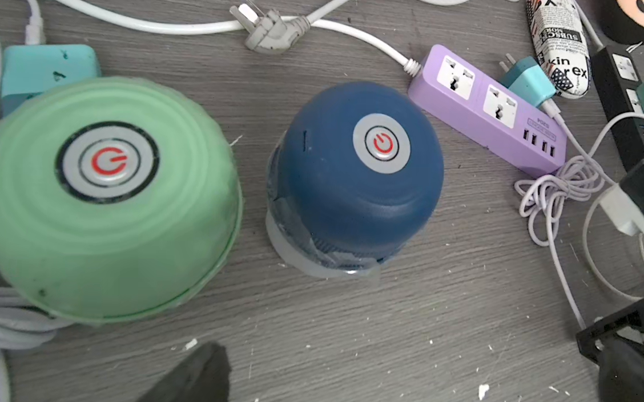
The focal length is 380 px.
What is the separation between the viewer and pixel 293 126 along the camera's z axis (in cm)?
18.3

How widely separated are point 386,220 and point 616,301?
29.6 centimetres

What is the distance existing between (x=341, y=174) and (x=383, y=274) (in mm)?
133

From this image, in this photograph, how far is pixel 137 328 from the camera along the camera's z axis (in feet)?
0.784

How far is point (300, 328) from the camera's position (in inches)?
10.12

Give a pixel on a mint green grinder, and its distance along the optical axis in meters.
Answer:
(100,201), 0.145 meters

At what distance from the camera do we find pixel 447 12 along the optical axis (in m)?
0.389

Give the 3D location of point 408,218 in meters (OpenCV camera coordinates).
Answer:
(0.042, 0.007, 0.178)

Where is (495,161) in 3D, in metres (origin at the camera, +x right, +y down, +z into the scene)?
(0.166, -0.034, 0.337)

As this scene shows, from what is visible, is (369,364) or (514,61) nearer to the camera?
(369,364)

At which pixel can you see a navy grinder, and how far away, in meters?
(355,176), 0.168 meters

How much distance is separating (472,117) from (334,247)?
0.648 feet

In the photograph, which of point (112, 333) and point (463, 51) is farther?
point (463, 51)

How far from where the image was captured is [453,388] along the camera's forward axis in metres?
0.266

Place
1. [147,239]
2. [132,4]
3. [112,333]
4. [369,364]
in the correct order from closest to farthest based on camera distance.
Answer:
[147,239] → [112,333] → [369,364] → [132,4]

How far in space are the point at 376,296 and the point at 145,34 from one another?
23.9 centimetres

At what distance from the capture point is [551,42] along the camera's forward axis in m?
0.372

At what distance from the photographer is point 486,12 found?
408mm

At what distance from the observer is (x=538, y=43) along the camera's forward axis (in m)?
0.394
